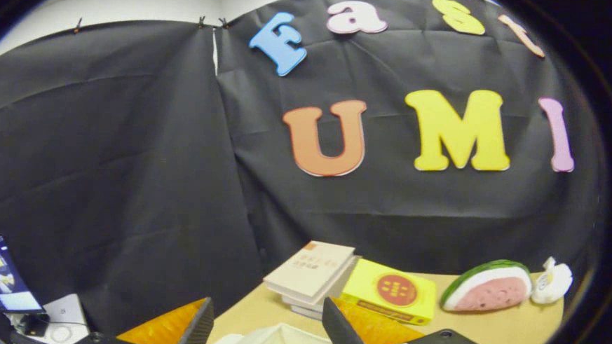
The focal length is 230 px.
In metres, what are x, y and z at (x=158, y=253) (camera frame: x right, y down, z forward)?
(-0.577, 0.359, 0.693)

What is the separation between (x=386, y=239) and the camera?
80.2 centimetres

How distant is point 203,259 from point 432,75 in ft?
4.10

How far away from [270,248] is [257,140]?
0.60 meters

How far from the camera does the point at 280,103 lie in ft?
3.15

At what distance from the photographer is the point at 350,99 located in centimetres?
82.2

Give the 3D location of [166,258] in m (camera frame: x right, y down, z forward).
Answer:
(-0.553, 0.388, 0.713)

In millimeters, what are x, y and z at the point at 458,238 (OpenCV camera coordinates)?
(581, 250, 662)

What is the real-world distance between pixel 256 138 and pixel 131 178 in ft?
1.88

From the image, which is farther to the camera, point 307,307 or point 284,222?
point 284,222

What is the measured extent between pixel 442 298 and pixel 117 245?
3.687 feet

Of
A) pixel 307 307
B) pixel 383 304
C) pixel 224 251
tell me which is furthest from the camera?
pixel 224 251

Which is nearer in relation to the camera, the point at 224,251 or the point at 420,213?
the point at 420,213

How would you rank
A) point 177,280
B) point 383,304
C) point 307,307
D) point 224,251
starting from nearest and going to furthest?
point 383,304, point 307,307, point 177,280, point 224,251

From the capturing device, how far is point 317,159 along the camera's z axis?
912 mm

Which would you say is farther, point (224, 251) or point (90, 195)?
point (224, 251)

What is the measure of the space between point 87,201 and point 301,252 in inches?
31.87

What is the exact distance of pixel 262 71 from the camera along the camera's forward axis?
974 mm

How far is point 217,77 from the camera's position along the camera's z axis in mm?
1017

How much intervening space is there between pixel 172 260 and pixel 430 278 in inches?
38.39

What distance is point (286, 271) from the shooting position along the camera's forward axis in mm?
585

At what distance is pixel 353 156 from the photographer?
0.85 metres

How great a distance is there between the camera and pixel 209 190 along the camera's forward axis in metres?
0.91
